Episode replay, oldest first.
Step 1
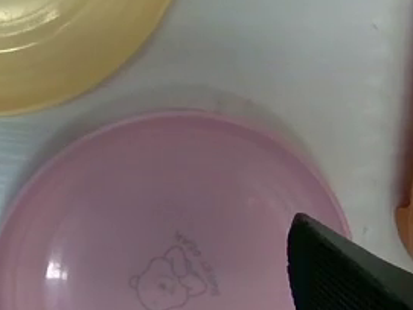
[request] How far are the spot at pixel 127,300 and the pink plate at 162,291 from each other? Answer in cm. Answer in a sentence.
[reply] It comes to 2.0 cm.
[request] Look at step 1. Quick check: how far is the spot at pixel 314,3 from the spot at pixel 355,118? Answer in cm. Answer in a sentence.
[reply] I get 6.8 cm.
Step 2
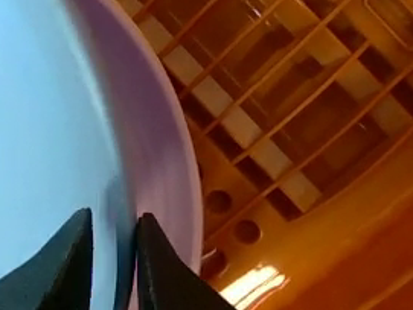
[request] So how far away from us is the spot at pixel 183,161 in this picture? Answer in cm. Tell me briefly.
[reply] Looks like 17.5 cm.
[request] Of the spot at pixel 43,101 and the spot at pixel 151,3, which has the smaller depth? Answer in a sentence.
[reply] The spot at pixel 43,101 is the nearer one.
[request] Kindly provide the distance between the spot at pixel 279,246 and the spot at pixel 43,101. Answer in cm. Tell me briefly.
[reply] Around 12.1 cm, point to point.
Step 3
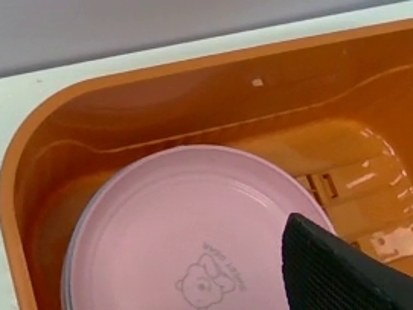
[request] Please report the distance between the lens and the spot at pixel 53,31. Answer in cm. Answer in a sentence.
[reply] I'd estimate 46.9 cm.
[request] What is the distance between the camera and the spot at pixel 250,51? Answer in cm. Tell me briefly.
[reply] Around 39.4 cm.
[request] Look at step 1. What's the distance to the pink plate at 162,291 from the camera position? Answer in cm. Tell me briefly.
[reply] About 33.3 cm from the camera.
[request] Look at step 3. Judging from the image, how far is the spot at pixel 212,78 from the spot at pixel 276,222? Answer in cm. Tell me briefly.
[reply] Roughly 13.1 cm in a straight line.
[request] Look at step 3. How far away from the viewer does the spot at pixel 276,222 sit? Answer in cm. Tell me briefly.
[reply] Approximately 46.4 cm.
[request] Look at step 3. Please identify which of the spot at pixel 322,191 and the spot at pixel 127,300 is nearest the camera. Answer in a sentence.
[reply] I'd say the spot at pixel 127,300.
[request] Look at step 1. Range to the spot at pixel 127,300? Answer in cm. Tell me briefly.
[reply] Close to 32.8 cm.
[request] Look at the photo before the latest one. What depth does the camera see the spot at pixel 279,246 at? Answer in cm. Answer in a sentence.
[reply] That's 22.9 cm.
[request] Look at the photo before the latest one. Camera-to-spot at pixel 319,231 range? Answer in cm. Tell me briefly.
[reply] Roughly 22.6 cm.
